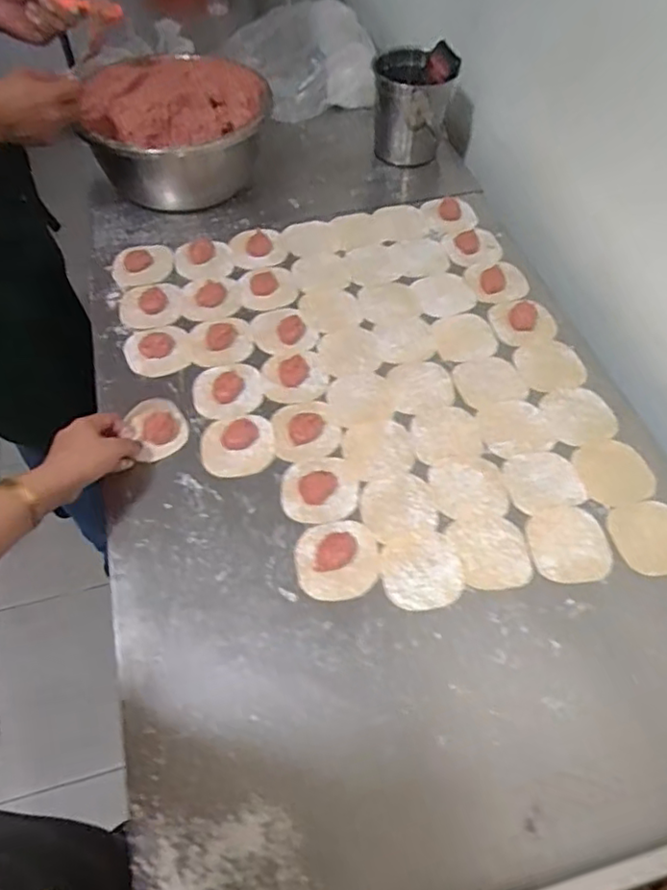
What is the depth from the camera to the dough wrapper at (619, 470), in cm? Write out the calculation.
Edge pixels: (580, 480), (648, 465)
Actual size across the view ≈ 7.5 cm
Size in the image = sqrt((648 - 580)^2 + (480 - 465)^2) = 70 px
Focal length ≈ 620 px
Distance from the camera = focal length * actual size / size in the image = 620 * 7.5 / 70 = 66.4 cm
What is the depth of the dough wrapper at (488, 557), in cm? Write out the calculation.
Edge pixels: (447, 539), (524, 539)
Actual size across the view ≈ 7.7 cm
Size in the image = 524 - 447 = 77 px
Distance from the camera = focal length * actual size / size in the image = 620 * 7.7 / 77 = 62.0 cm
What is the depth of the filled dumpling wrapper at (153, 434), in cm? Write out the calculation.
Edge pixels: (142, 401), (169, 456)
Actual size across the view ≈ 6.7 cm
Size in the image = sqrt((169 - 142)^2 + (456 - 401)^2) = 61 px
Distance from the camera = focal length * actual size / size in the image = 620 * 6.7 / 61 = 68.1 cm
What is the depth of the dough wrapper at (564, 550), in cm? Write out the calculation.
Edge pixels: (528, 545), (609, 545)
Actual size across the view ≈ 8.2 cm
Size in the image = 609 - 528 = 81 px
Distance from the camera = focal length * actual size / size in the image = 620 * 8.2 / 81 = 62.8 cm
